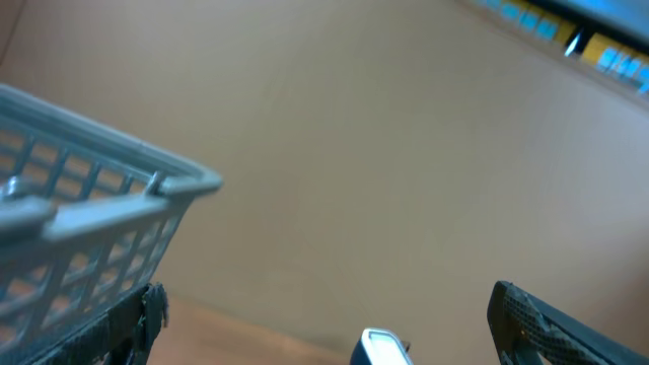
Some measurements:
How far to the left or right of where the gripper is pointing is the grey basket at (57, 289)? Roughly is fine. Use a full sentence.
For the fingers to line up with the grey basket at (57, 289), the hand should shift 120mm to the left.
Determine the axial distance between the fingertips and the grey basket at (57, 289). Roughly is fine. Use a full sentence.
The along-axis distance from the fingertips to the grey basket at (57, 289) works out to 40mm.
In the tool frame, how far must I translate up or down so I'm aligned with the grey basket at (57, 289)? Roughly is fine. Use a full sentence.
For the arm to point straight at the grey basket at (57, 289), its up/down shift in the gripper frame is 36mm down.
